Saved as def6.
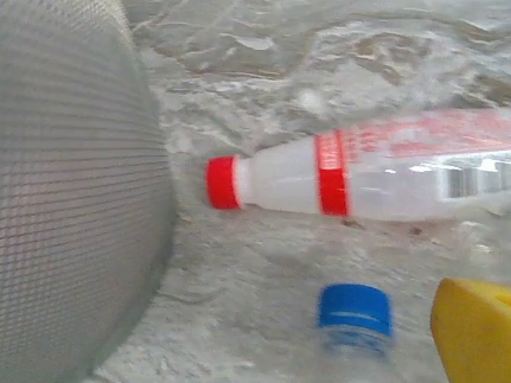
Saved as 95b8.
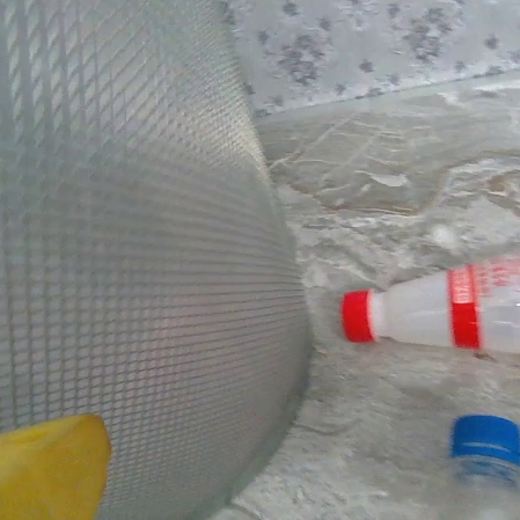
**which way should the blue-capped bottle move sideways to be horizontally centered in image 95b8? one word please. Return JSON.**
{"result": "left"}

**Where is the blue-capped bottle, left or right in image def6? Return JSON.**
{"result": "right"}

